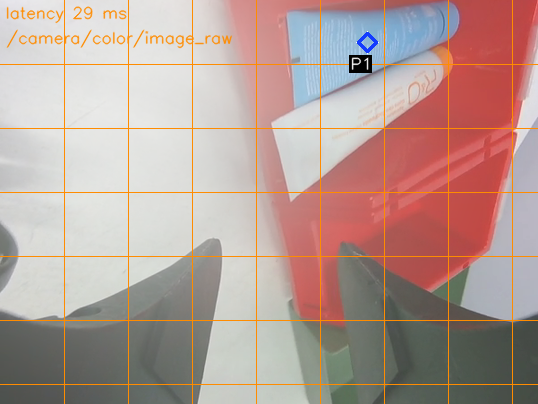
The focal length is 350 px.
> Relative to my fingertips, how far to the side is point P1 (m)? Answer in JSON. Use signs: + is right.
{"right_m": 0.050}
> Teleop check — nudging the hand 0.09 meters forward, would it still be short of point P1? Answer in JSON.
{"estimate": true}
